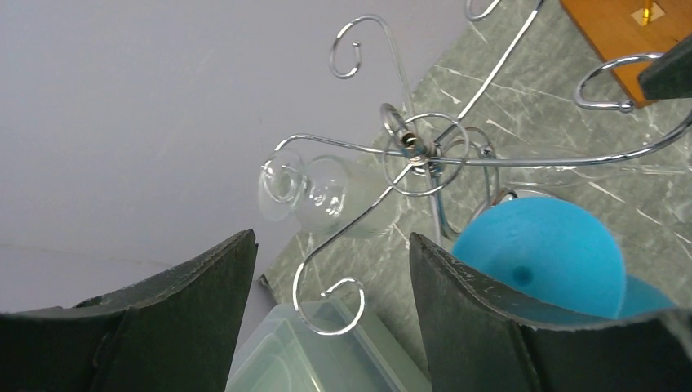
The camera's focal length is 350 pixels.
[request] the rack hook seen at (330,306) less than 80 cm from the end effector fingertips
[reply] Yes.
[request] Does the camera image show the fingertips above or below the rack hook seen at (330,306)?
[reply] Above.
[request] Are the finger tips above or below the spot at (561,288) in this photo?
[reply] Above.
